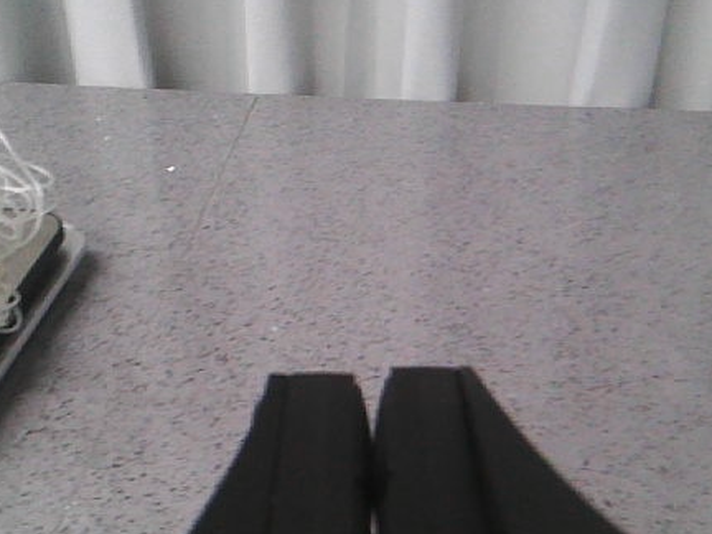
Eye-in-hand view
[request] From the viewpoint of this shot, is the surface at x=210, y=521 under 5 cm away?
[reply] nope
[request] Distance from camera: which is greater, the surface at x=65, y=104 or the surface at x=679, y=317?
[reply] the surface at x=65, y=104
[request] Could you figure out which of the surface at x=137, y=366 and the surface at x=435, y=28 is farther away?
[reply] the surface at x=435, y=28
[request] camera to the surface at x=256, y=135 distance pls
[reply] around 61.1 cm
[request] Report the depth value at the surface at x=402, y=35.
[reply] around 66.2 cm
